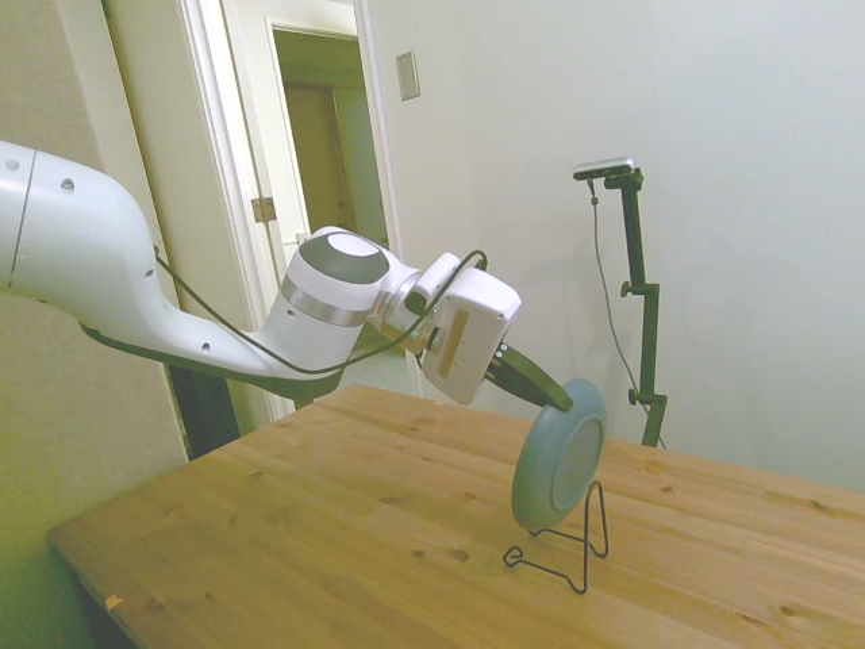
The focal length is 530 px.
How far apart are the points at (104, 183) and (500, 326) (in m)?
0.36
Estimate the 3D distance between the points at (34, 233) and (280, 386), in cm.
24.9
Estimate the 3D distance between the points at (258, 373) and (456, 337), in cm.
21.0
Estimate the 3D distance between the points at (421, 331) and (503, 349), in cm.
9.2
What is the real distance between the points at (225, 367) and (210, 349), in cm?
2.4
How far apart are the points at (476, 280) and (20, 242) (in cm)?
36.6
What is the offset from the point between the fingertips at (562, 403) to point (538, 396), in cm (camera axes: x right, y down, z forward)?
-2.6, -0.7, 0.1
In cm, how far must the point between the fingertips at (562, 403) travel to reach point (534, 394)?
3.2
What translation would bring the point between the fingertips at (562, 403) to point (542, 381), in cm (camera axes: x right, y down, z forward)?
-2.3, -2.4, -0.5
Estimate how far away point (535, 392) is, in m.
0.57
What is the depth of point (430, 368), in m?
0.65
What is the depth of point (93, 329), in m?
0.43
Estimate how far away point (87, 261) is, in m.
0.38
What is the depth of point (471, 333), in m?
0.56
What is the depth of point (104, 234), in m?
0.38
